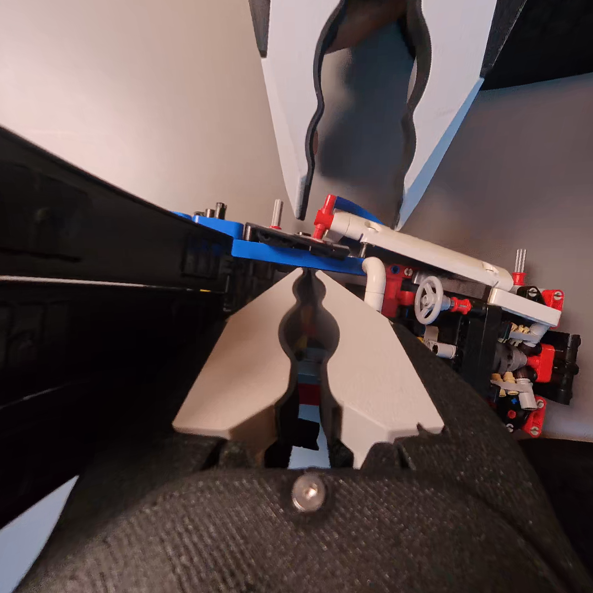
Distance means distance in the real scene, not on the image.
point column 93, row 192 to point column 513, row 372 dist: 20 cm
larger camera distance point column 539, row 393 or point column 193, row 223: point column 539, row 393
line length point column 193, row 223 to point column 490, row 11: 12 cm
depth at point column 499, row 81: 18 cm
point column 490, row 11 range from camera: 9 cm
